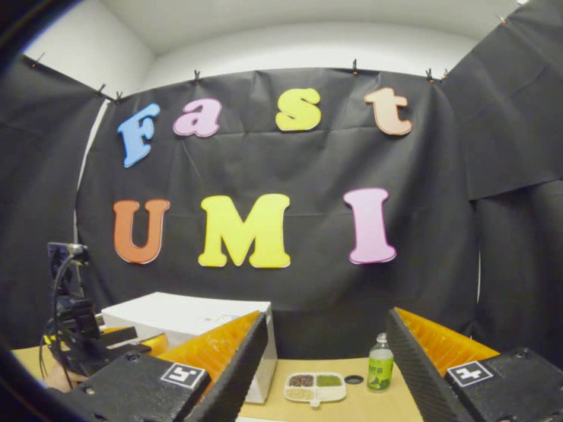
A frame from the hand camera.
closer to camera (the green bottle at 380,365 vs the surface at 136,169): the green bottle at 380,365
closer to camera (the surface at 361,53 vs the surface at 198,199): the surface at 198,199
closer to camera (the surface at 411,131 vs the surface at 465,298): the surface at 465,298
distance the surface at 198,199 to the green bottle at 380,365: 85 cm
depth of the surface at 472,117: 66 cm
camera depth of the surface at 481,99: 59 cm
